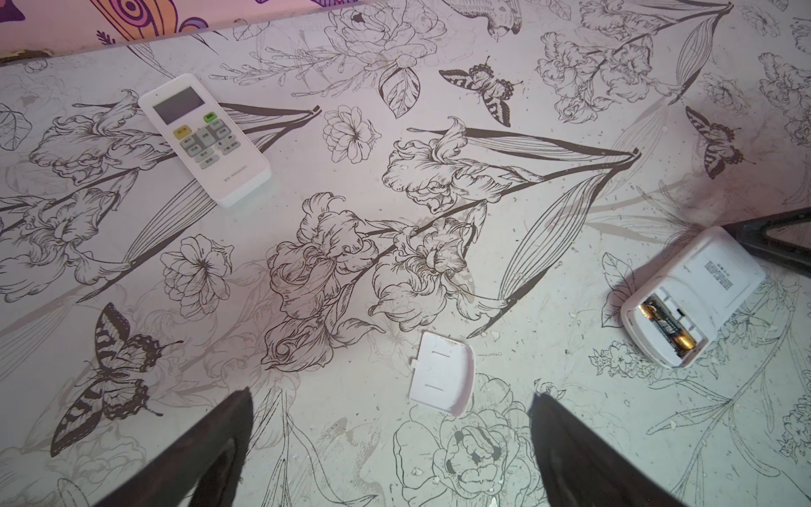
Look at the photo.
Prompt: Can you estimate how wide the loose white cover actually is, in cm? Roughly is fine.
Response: 5 cm.

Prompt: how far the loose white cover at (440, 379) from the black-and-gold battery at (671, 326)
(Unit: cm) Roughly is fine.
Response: 19 cm.

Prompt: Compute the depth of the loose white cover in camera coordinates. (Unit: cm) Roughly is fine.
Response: 22 cm.

